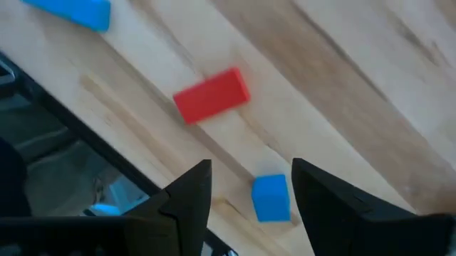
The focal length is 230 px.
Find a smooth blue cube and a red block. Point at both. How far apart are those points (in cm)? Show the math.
Smooth blue cube: at (269, 190), depth ~ 21.1 cm
Red block: at (221, 93), depth ~ 19.4 cm
Gap across the image ~ 9.7 cm
Depth gap = 21.1 - 19.4 = 1.7 cm
Straight-line distance = sqrt(gap across the image**2 + depth gap**2) = sqrt(9.7**2 + 1.7**2) = 9.8 cm
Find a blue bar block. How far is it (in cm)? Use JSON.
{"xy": [87, 13], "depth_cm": 19.1}
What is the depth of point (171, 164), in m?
0.250
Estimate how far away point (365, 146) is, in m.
0.198
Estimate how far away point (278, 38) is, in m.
0.180
